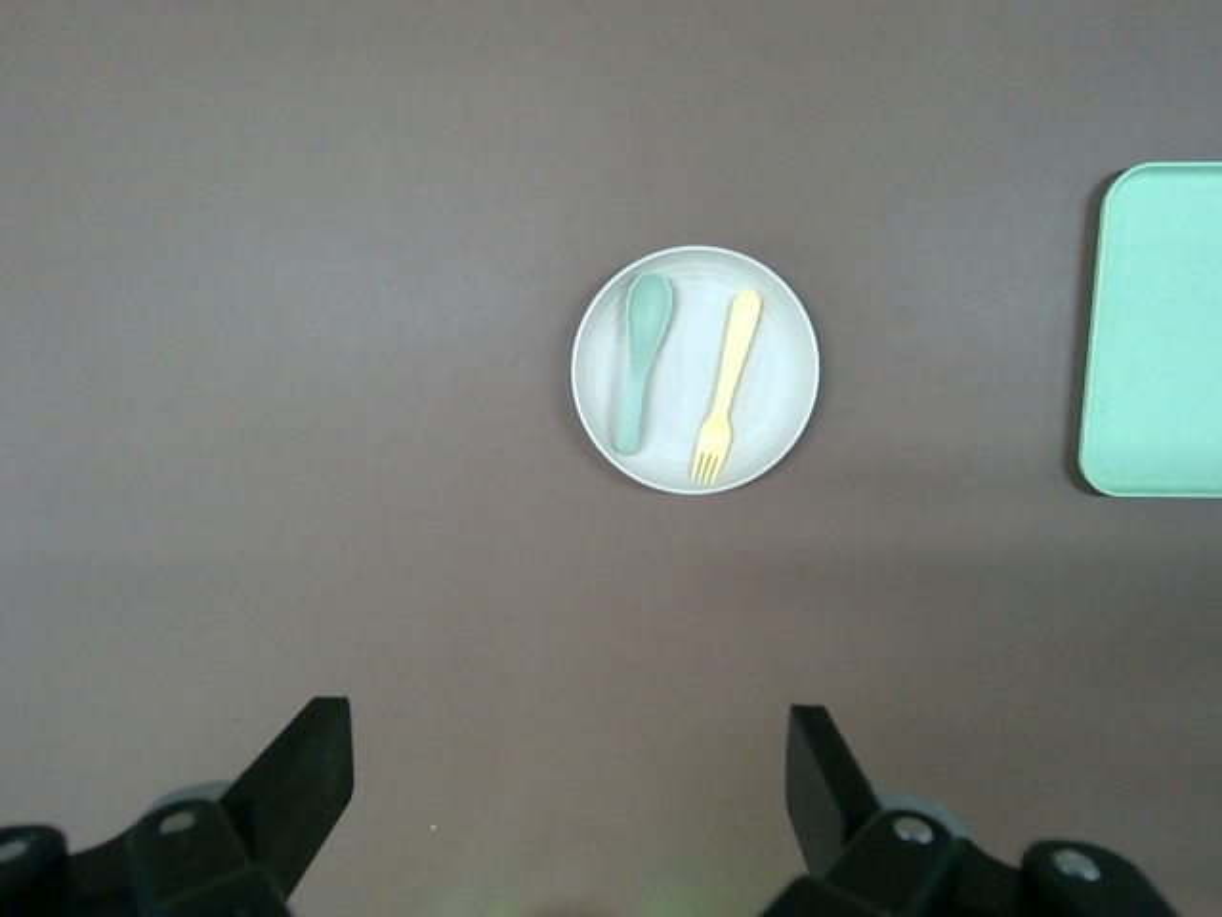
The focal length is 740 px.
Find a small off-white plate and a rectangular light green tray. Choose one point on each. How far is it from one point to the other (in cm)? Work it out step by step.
Small off-white plate: at (695, 369), depth ≈ 62.3 cm
Rectangular light green tray: at (1158, 329), depth ≈ 59.7 cm
Gap across the image ≈ 37.5 cm
Depth gap = 62.3 - 59.7 = 2.6 cm
Total distance = sqrt(gap across the image^2 + depth gap^2) = sqrt(37.5^2 + 2.6^2) = 37.6 cm
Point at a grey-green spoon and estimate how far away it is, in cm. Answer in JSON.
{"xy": [640, 360], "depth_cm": 61.4}
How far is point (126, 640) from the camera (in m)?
0.674
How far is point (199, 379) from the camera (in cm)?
64.1
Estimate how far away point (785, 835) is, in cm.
67.2
